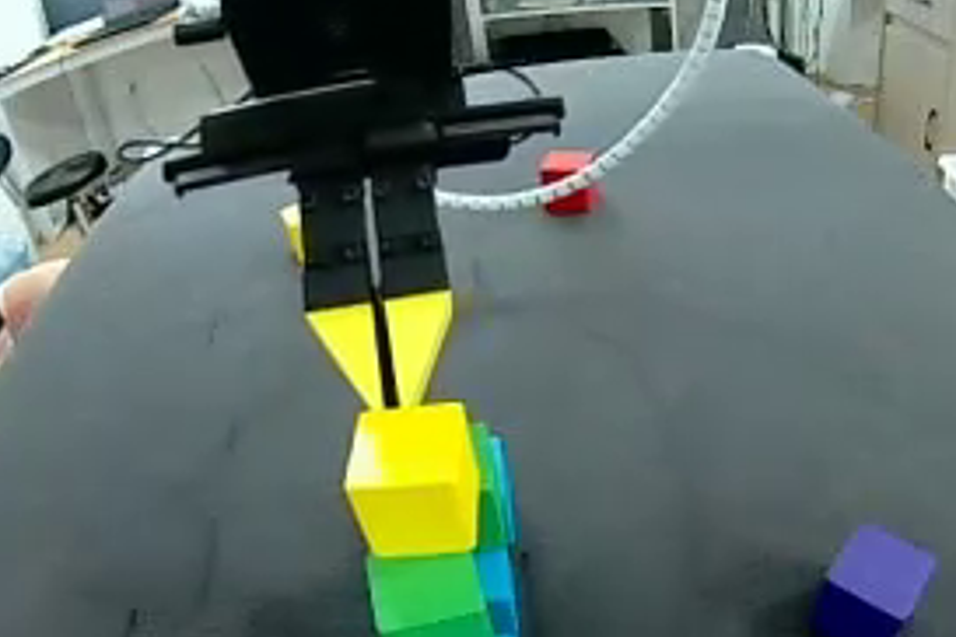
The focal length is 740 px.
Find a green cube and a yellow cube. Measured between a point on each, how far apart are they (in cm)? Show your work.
Green cube: at (432, 607), depth ~ 19.4 cm
Yellow cube: at (414, 481), depth ~ 18.7 cm
Offset across the image ~ 3.5 cm
Depth offset = 19.4 - 18.7 = 0.7 cm
Total distance = sqrt(offset across the image**2 + depth offset**2) = sqrt(3.5**2 + 0.7**2) = 3.6 cm
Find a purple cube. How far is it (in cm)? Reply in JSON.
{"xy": [873, 586], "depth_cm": 21.2}
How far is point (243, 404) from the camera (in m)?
0.37
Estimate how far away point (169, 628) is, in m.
0.27
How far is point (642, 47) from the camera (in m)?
2.65
